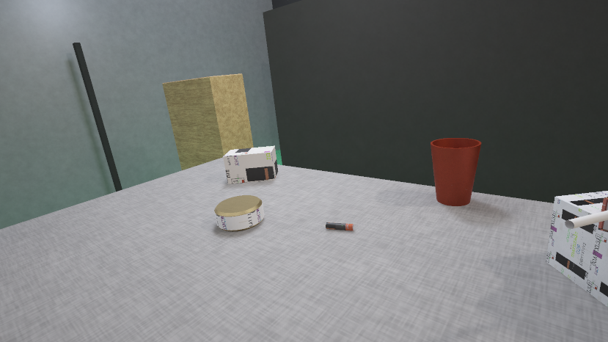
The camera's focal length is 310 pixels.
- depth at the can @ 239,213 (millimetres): 514
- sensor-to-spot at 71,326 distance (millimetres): 345
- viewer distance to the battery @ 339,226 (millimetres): 489
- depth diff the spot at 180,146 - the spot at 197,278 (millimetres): 1736
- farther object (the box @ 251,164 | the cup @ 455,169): box
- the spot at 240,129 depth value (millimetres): 1925
